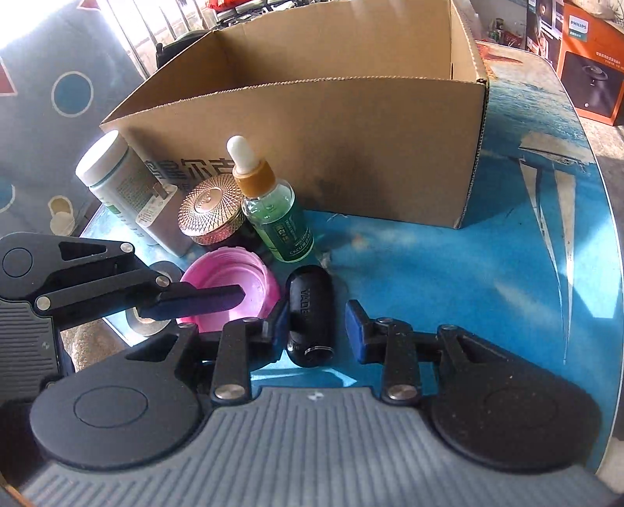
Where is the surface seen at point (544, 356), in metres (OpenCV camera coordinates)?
(0.142, 0.073, 0.132)

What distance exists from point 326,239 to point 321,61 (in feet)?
0.833

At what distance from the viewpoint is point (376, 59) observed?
0.990ft

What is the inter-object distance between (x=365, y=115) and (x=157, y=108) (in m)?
0.151

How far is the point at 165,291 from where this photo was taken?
0.132 m

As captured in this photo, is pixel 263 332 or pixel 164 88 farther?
pixel 164 88

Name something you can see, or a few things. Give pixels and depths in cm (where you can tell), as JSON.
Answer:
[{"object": "glossy blue sea-print counter", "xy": [507, 272], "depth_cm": 16.9}, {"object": "gold lattice-embossed lid", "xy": [211, 207], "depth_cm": 20.0}, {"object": "smooth black capsule-shaped case", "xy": [309, 304], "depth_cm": 16.5}, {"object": "white plug adapter", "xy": [160, 219], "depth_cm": 21.3}, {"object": "upturned pink plastic screw lid", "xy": [234, 277]}, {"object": "white-capped cylindrical plastic bottle", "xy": [109, 171], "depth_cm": 18.7}]

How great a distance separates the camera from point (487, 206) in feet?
0.659

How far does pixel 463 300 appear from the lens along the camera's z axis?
0.553 ft

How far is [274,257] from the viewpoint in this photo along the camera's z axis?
22.0cm

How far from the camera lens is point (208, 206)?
0.202 metres

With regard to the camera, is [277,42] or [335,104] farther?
[277,42]

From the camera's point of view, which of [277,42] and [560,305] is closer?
[560,305]

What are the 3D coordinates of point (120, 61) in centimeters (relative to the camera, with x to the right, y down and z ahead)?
(-100.0, -91.0, 102.2)

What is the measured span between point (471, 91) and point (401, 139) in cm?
4.8

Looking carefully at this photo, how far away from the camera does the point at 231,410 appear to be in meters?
0.050

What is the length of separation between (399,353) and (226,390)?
0.046 metres

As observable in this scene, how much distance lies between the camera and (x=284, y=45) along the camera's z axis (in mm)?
320
